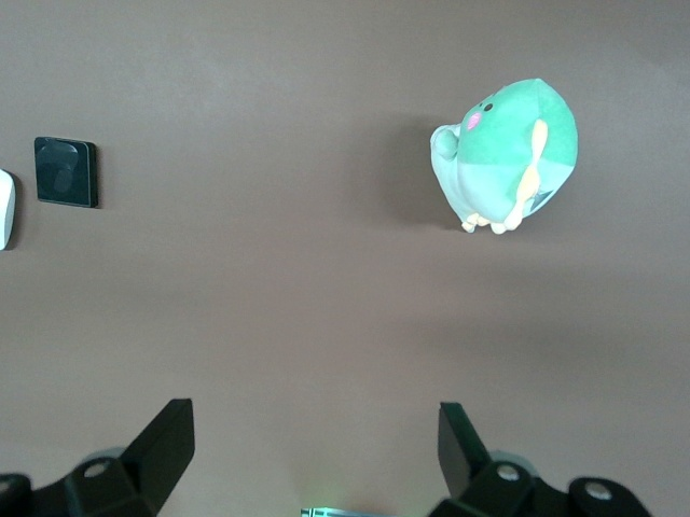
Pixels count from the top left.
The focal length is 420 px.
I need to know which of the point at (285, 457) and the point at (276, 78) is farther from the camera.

The point at (285, 457).

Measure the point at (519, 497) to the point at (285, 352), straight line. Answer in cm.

~52.7cm.

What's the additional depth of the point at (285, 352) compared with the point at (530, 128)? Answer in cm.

~25.4cm.

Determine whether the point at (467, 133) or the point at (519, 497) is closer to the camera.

The point at (519, 497).

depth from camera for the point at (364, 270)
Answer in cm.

~56.6cm.

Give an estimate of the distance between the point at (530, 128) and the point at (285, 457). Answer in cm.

~56.9cm.

